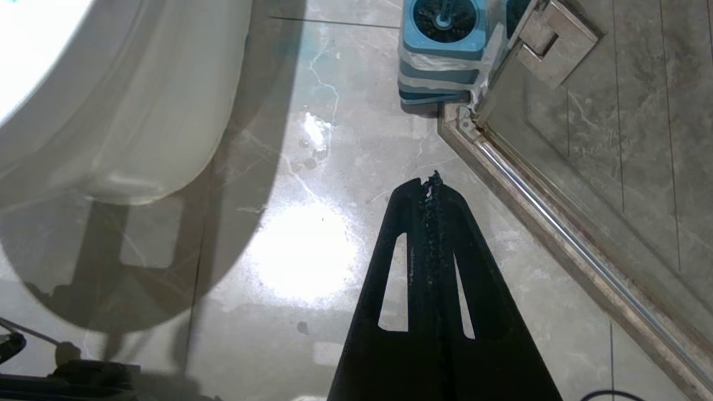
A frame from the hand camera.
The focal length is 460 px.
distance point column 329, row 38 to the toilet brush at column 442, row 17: 24 centimeters
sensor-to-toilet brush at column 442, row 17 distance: 57 centimeters
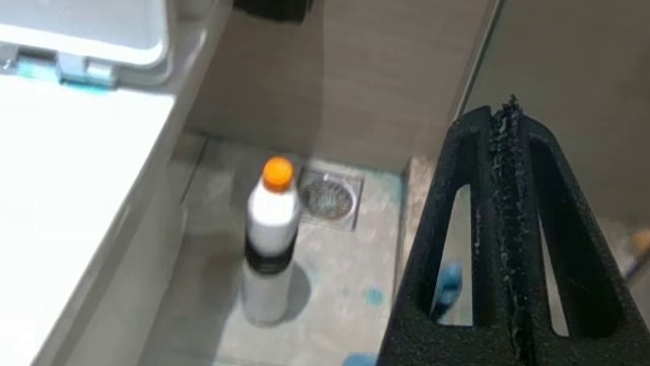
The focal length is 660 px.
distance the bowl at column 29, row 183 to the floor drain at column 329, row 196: 57 centimeters
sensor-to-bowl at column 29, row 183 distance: 53 centimeters
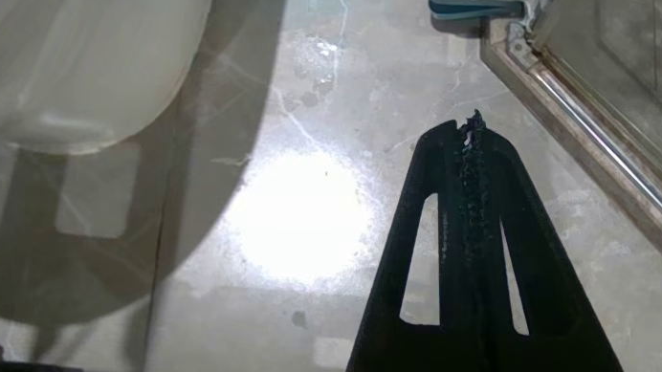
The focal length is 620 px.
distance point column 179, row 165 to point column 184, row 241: 8 centimeters
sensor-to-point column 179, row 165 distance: 69 centimeters
